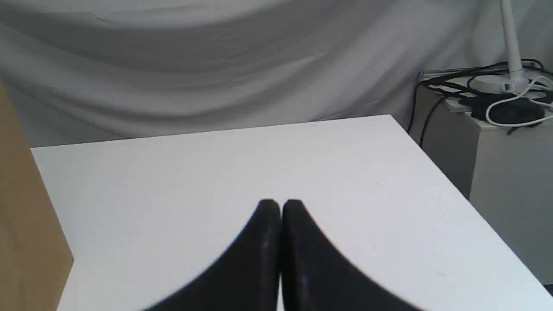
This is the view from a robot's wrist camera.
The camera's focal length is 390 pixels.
Q1. Is the distance from the camera to point [458, 181] smaller than the distance from the camera to point [140, 268]? Return a boolean.
A1. false

Q2. Is the distance from the camera to point [46, 14] smaller than the distance from the camera to point [478, 248]? Return a boolean.
A2. false

Q3. Is the distance from the camera to point [225, 241] smaller than the distance from the camera to point [87, 168]? Return a boolean.
A3. true

